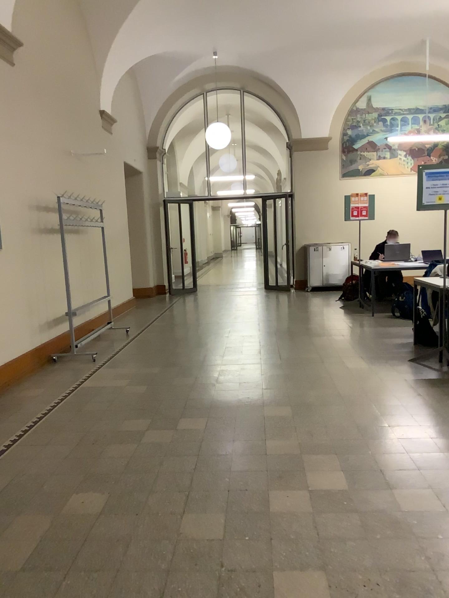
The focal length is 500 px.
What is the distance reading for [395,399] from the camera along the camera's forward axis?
3674 mm

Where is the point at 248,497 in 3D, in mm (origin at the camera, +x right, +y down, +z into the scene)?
(118, 998, 2412)

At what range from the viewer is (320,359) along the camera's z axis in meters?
4.82

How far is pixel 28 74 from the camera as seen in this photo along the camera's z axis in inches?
196

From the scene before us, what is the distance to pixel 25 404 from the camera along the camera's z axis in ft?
12.9

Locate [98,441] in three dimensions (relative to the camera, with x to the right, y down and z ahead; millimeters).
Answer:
(-795, 946, 3148)

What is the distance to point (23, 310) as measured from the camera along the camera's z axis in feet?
15.9

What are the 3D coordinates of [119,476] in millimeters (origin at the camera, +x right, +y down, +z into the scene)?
(-562, 994, 2678)

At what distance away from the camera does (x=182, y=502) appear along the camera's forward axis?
2396mm

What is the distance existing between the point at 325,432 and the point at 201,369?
177cm

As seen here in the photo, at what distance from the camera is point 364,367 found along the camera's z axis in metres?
4.53

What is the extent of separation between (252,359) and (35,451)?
2385mm

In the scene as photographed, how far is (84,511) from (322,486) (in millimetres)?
1168

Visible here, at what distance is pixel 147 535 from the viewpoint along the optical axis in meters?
2.15

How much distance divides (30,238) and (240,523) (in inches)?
148

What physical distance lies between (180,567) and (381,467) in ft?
4.12

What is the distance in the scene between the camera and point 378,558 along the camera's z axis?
194 centimetres

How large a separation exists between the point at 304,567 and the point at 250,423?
148cm
